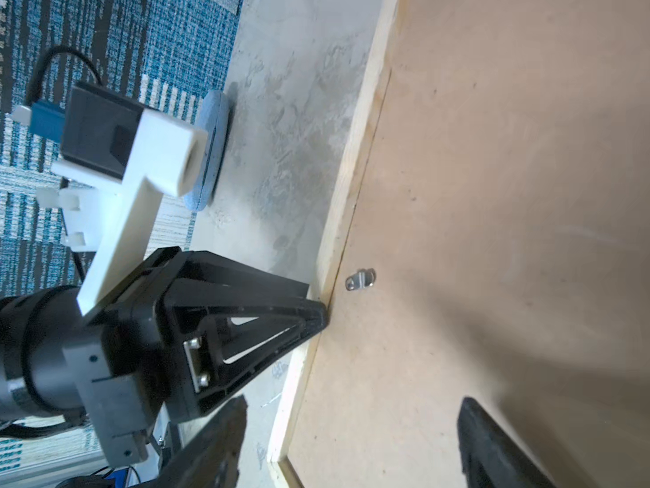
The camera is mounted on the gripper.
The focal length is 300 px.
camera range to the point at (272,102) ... 320mm
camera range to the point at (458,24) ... 136mm
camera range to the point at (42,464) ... 639mm
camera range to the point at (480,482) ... 81mm
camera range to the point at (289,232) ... 257mm
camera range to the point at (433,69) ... 145mm
